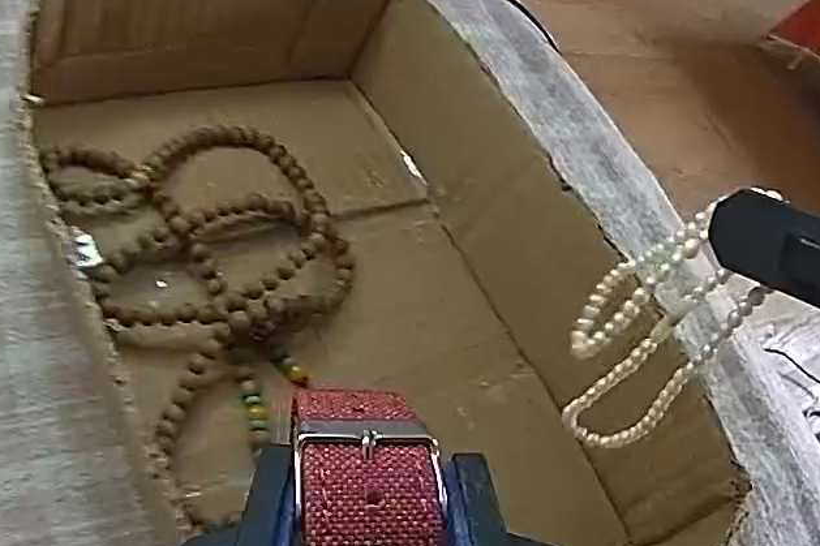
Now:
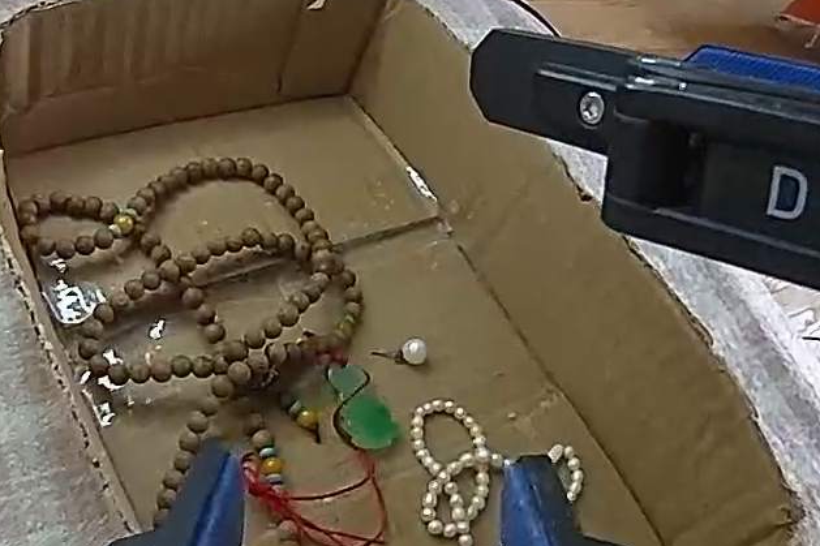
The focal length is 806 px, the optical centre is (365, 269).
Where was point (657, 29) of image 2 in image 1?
[643, 37]
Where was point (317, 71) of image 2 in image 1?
[323, 53]
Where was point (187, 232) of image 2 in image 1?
[195, 191]
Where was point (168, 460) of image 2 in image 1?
[166, 395]
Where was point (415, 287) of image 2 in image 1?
[402, 259]
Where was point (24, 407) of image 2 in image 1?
[34, 342]
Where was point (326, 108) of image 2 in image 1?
[328, 89]
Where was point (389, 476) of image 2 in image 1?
hidden
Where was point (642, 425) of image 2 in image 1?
[603, 402]
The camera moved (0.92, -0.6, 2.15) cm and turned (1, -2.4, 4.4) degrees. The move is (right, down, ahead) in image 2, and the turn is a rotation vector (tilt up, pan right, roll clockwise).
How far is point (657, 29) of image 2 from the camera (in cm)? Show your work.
Match in image 1: (643, 37)
Lens distortion: too large to triangulate
Depth by eye ~ 127.7 cm
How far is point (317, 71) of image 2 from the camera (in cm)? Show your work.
Match in image 1: (323, 53)
Lens distortion: small
Corrected for the turn = (323, 53) rotated by (-1, 2.4, -4.4) degrees = (341, 71)
Parallax in x = 341 - 317 = 24 px
Pixels from centre = 341 - 365 = -24 px
Depth = (focal length * move right - pixels from centre * move ahead) / parallax = (806 * 0.92 - (-24) * 2.15) / 24 = (741.52 - (-51.6)) / 24 = 793.12 / 24 = 33.0 cm
